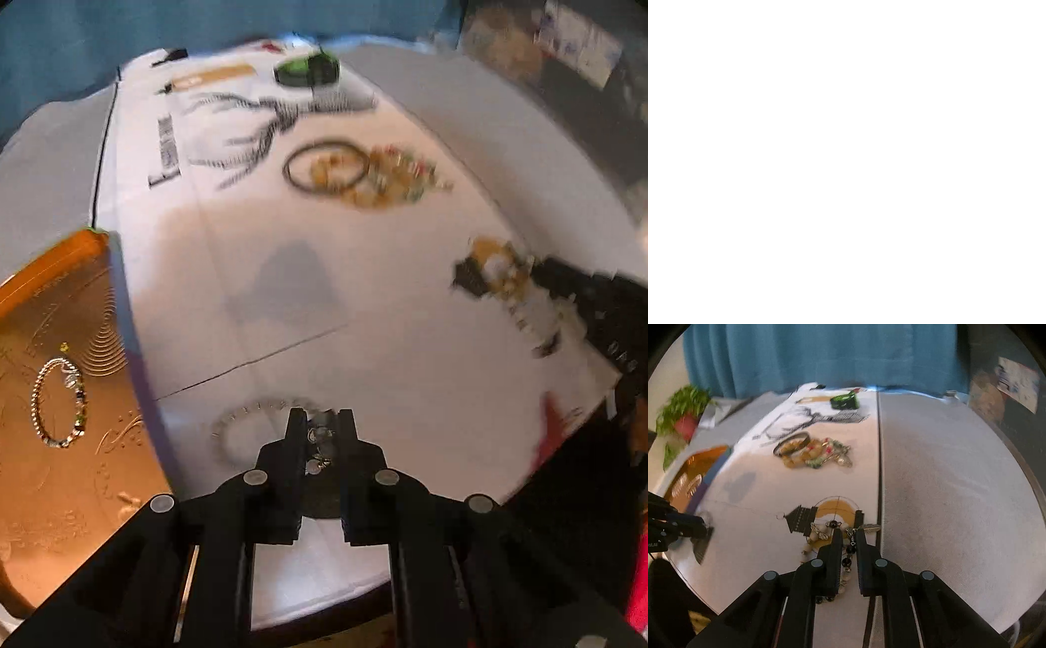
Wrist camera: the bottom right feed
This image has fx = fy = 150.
Operator: Estimate the camera's range to the surface at x=930, y=498.
[A] 257 mm [B] 149 mm [C] 87 mm
Robot: B
Operator: Estimate the camera's range to the surface at x=891, y=534.
[A] 129 mm [B] 69 mm
Robot: A
Operator: Estimate the camera's range to the surface at x=778, y=455.
[A] 356 mm [B] 127 mm [C] 597 mm [D] 213 mm
Robot: D
Operator: Estimate the camera's range to the surface at x=868, y=384.
[A] 421 mm [B] 149 mm [C] 298 mm [D] 211 mm
Robot: A
Operator: Estimate the camera's range to the surface at x=929, y=457.
[A] 298 mm [B] 123 mm [C] 192 mm
Robot: C
